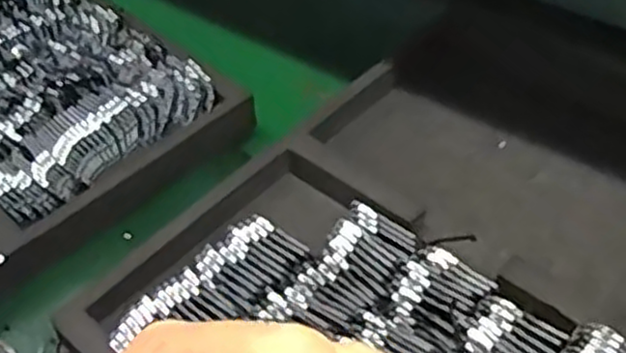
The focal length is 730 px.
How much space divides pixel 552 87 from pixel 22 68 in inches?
16.84

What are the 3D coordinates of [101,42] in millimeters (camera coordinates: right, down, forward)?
(-182, -116, 614)

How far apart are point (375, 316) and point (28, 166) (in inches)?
10.59

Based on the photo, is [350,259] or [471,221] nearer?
[350,259]

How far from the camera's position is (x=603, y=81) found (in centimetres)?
60.4

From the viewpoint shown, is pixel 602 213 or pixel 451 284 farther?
pixel 602 213

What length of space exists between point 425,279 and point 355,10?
2.404 ft

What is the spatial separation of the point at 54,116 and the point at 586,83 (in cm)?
41.6

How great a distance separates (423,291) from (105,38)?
355 mm

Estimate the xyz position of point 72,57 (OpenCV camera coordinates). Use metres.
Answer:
(-0.201, -0.100, 0.593)

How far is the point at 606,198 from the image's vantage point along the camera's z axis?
533 mm

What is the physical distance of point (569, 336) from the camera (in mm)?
423

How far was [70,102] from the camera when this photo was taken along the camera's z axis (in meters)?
0.557

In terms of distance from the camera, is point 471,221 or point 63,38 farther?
point 63,38

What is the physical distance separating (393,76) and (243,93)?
0.126 m

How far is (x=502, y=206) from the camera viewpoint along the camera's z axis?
20.88 inches

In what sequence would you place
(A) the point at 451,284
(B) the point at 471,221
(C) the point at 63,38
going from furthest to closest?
(C) the point at 63,38 > (B) the point at 471,221 > (A) the point at 451,284

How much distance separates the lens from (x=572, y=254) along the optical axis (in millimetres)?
501

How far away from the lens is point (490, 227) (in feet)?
1.697

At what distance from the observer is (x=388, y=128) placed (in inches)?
23.13

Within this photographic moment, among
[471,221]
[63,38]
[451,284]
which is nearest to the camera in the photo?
[451,284]

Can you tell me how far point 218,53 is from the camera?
2.487ft

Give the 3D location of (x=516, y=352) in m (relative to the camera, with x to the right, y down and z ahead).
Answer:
(0.109, 0.096, 0.412)
